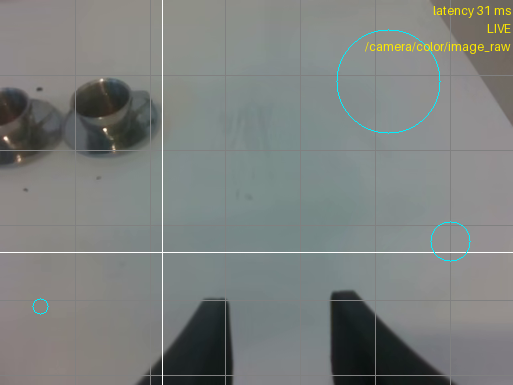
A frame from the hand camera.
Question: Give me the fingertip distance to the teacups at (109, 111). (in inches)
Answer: 16.4 in.

